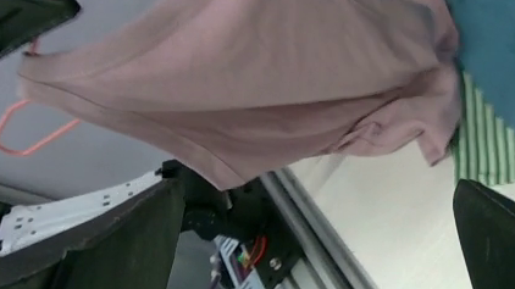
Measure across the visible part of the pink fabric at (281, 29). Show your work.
True size: about 38.4 cm
Opposite edges: (22, 62), (445, 9)
Size in pixels = sqrt((445 - 22)^2 + (62 - 9)^2) = 426 px
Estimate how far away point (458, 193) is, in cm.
14.7
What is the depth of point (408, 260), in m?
0.47
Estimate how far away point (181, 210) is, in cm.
14.7
